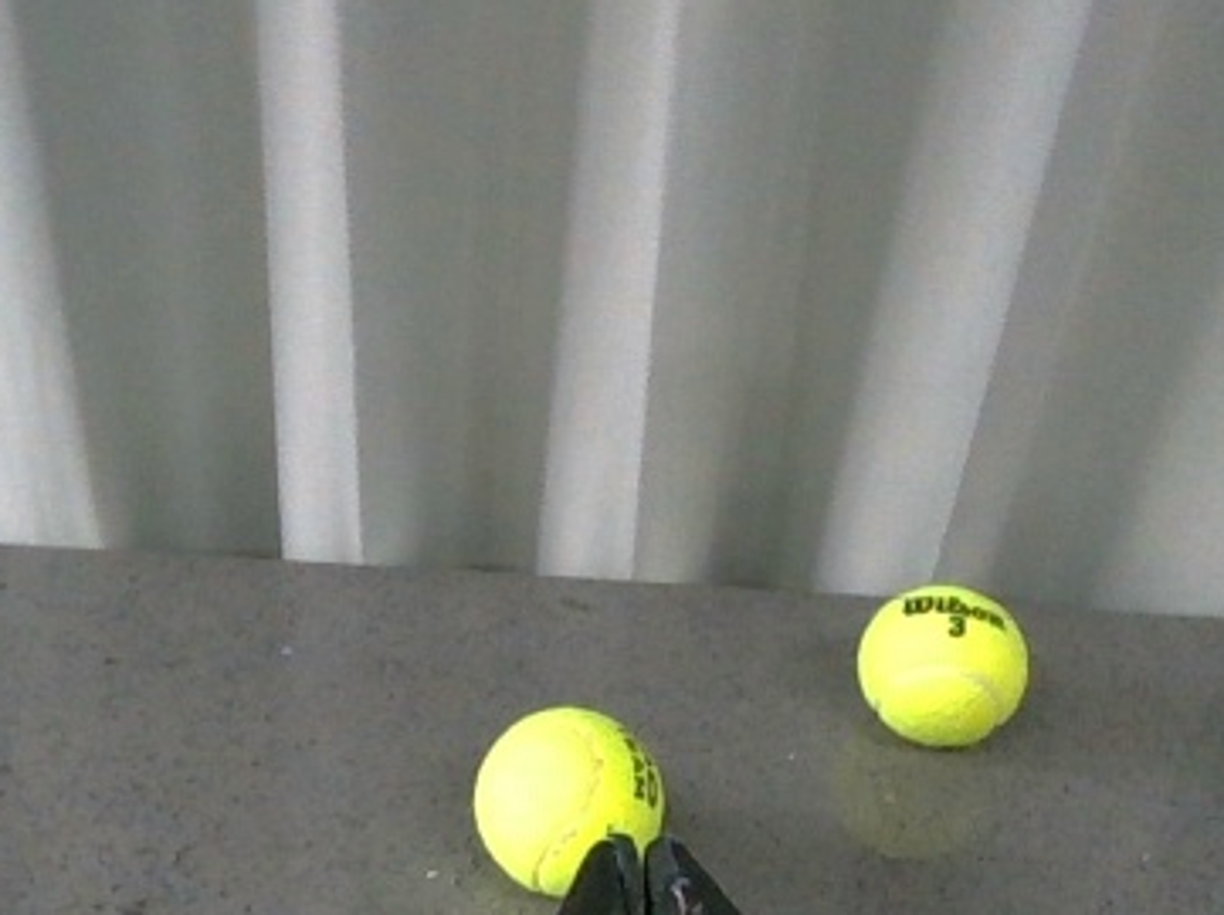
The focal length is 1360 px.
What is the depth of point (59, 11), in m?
0.553
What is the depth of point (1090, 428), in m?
0.665
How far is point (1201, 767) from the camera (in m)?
0.585
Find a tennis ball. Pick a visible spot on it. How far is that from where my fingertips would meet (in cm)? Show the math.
Where the fingertips would meet: pixel (612, 894), depth ≈ 10.2 cm
Tennis ball: pixel (567, 798), depth ≈ 45.6 cm
Ahead = object depth - fingertip depth = 45.6 - 10.2 = 35.4 cm
Right of the fingertips ≈ 1.6 cm
Down from the fingertips ≈ 4.2 cm
Straight-line distance = sqrt(ahead^2 + right^2 + down^2) = sqrt(35.4^2 + 1.6^2 + 4.2^2) = 35.7 cm
